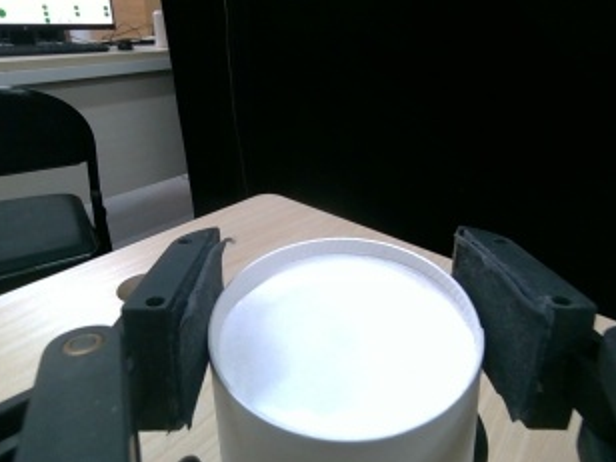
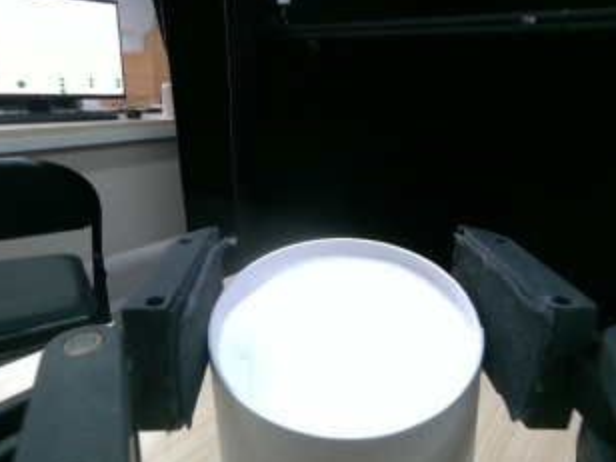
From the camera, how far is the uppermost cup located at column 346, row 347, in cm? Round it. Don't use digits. Eight centimetres
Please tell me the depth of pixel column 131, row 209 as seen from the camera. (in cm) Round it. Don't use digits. One hundred sixty-two centimetres
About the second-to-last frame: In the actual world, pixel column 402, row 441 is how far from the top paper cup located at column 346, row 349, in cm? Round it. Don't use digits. Two centimetres
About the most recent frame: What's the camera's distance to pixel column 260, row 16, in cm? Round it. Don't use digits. One hundred thirty-seven centimetres
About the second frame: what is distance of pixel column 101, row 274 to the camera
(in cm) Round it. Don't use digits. One hundred one centimetres
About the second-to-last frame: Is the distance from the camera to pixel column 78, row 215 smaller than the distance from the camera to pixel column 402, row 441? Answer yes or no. No
